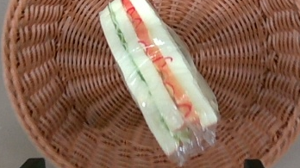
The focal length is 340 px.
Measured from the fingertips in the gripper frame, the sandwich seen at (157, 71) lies 0.1 cm to the right, 2.4 cm up and 10.6 cm forward.
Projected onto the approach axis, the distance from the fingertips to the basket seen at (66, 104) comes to 19.1 cm.
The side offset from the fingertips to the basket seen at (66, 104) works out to 9.9 cm to the left.
